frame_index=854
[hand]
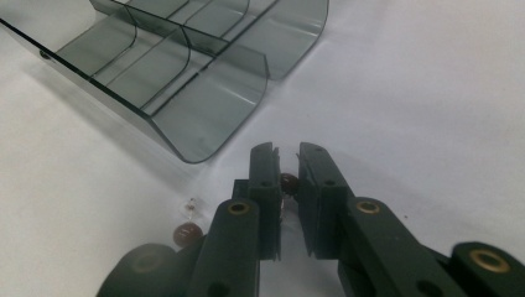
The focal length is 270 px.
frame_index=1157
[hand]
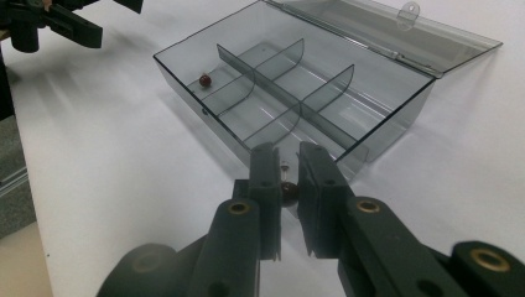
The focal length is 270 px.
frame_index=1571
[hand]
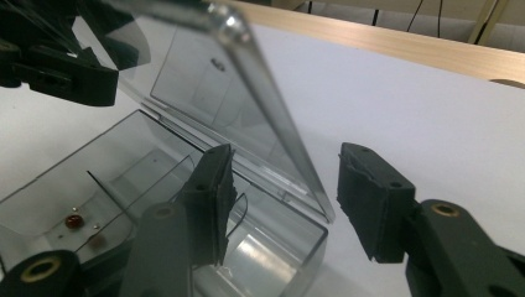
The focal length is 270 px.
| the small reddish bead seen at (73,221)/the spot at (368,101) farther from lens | spot at (368,101) |
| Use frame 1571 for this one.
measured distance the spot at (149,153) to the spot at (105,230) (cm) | 7.7 |
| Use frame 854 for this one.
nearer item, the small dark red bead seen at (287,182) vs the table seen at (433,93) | small dark red bead |
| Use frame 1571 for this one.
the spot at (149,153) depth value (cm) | 24.9 |
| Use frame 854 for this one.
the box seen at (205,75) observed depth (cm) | 16.2 |
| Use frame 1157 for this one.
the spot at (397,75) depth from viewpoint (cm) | 19.1 |
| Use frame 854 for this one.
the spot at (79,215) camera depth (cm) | 12.8 |
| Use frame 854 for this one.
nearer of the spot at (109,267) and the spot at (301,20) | spot at (109,267) |
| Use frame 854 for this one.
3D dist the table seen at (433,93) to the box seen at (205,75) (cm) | 12.3 |
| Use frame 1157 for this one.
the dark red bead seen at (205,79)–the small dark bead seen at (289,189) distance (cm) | 19.2 |
